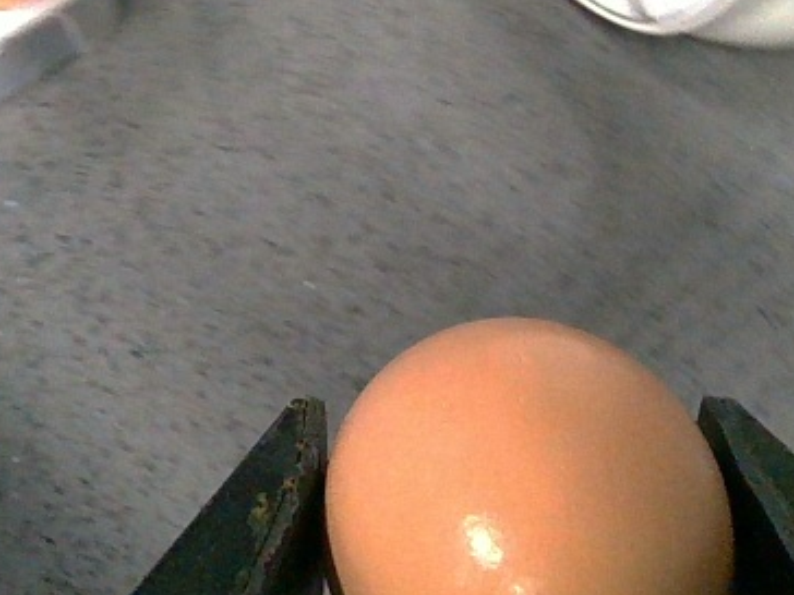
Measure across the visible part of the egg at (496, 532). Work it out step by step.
True size ≈ 3.8 cm
Endpoints: (328, 532), (731, 532)
Apparent size = 731 − 328 = 403 px
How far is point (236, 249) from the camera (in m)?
0.256
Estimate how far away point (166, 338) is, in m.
0.242
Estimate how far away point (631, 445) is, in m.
0.079
